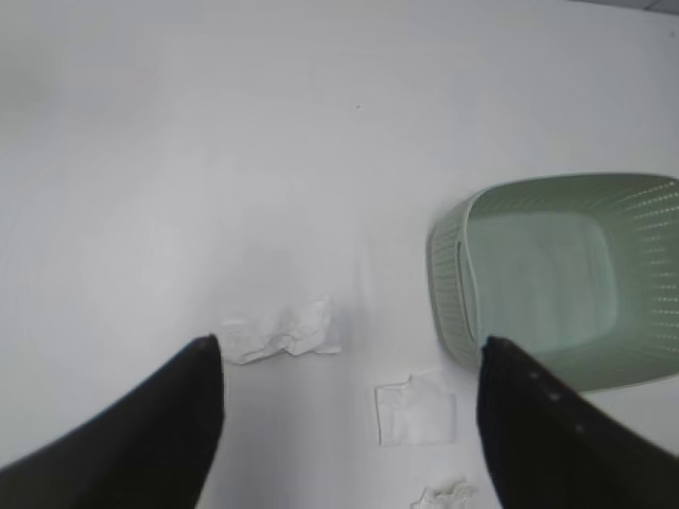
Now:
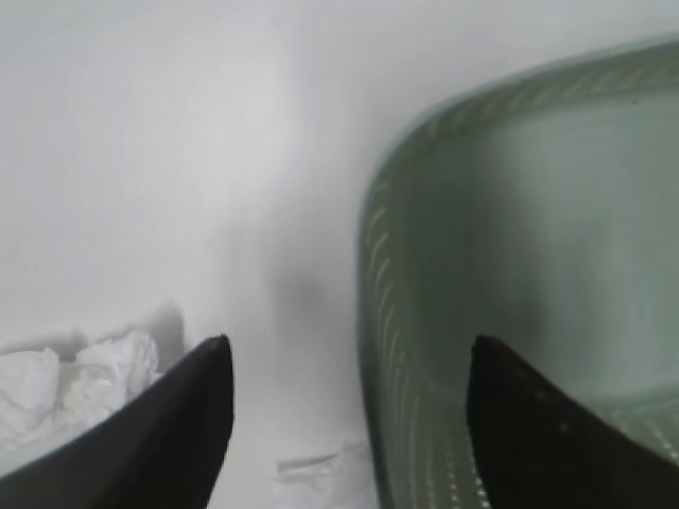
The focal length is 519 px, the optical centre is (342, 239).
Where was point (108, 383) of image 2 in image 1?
[313, 319]
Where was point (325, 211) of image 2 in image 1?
[404, 249]
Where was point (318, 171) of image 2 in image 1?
[401, 230]
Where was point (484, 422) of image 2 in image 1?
on the gripper
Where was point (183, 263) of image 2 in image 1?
[339, 269]
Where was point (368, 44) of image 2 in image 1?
[423, 180]
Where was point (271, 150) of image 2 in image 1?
[382, 219]
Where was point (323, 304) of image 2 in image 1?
[401, 294]
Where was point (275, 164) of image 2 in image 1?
[383, 226]
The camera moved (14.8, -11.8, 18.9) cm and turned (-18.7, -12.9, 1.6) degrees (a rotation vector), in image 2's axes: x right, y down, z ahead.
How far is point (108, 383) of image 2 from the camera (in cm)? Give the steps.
Same point in image 1: (313, 319)
Lens distortion: small
Without the rotation = (313, 319) rotated by (18.7, 12.9, -1.6) degrees = (432, 146)
Shift in x = 432 - 108 = 324 px
Pixels from centre = 432 - 342 = 90 px
Depth = (focal length * move right - pixels from centre * move ahead) / shift = (519 * 14.8 - 90 * 18.9) / 324 = (7681.2 - 1701) / 324 = 5980.2 / 324 = 18.5 cm
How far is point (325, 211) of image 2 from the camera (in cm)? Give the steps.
Same point in image 1: (404, 249)
Lens distortion: small
Without the rotation = (404, 249) rotated by (18.7, 12.9, -1.6) degrees = (533, 65)
Shift in x = 533 - 325 = 208 px
Pixels from centre = 533 - 342 = 191 px
Depth = (focal length * move right - pixels from centre * move ahead) / shift = (519 * 14.8 - 191 * 18.9) / 208 = (7681.2 - 3609.9) / 208 = 4071.3 / 208 = 19.6 cm
